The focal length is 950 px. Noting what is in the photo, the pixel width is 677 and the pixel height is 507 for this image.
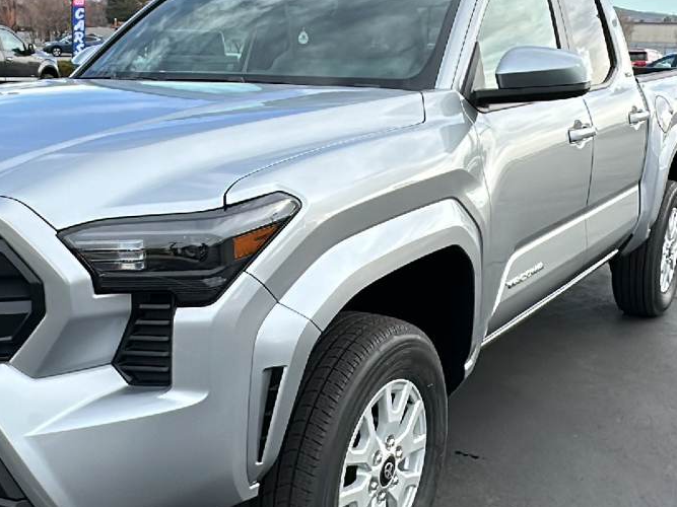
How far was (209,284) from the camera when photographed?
2059 mm

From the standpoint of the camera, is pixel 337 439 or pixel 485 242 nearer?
pixel 337 439

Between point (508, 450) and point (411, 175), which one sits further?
point (508, 450)

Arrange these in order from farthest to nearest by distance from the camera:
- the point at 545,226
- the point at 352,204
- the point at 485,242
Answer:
the point at 545,226, the point at 485,242, the point at 352,204

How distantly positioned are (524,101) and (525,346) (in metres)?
2.00

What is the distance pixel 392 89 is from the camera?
123 inches

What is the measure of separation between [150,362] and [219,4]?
2.34 metres

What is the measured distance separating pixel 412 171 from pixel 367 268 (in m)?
0.40

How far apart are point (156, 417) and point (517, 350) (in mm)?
3291

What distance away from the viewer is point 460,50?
3.29 metres

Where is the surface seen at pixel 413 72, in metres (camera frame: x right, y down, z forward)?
(0.25, -0.61, 3.23)

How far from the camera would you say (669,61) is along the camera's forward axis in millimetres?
22260

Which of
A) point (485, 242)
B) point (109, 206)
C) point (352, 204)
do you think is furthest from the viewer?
point (485, 242)

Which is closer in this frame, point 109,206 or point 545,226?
point 109,206

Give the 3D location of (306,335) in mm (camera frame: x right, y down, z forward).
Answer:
(-77, 191, 2222)

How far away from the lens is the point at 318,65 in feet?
11.3

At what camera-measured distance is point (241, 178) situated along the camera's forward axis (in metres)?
2.21

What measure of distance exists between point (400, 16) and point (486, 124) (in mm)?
568

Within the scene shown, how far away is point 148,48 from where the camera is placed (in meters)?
4.00

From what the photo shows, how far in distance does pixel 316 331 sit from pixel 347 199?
0.38 metres

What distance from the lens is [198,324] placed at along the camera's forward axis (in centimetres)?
204

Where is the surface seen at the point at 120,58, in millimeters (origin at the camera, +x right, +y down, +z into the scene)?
(-924, -825, 4010)

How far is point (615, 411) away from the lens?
166 inches
